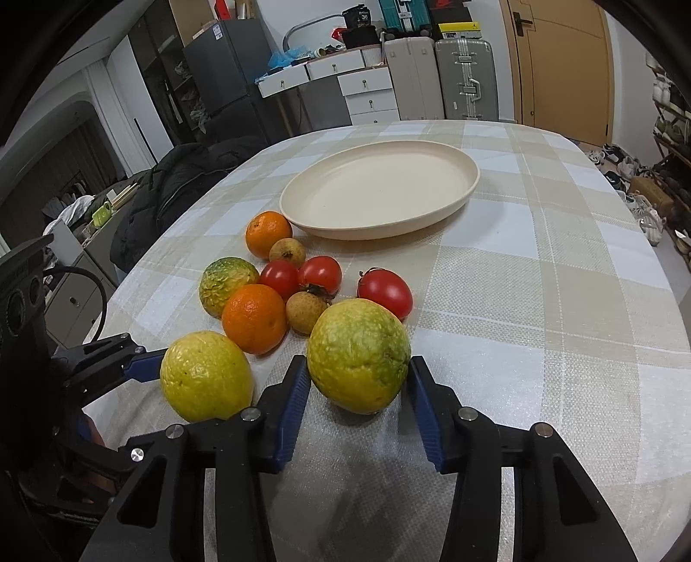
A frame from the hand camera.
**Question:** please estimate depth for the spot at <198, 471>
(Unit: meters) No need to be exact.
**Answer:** approx. 0.06 meters

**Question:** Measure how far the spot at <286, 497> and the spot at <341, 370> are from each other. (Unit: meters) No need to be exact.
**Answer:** approx. 0.08 meters

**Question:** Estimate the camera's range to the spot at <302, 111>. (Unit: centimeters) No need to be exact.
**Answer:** approx. 189 centimeters

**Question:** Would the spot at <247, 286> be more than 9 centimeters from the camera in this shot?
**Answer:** yes

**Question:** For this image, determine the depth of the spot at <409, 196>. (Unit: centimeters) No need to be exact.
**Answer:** approx. 24 centimeters

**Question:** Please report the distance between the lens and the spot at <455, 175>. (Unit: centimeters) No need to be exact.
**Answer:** approx. 25 centimeters

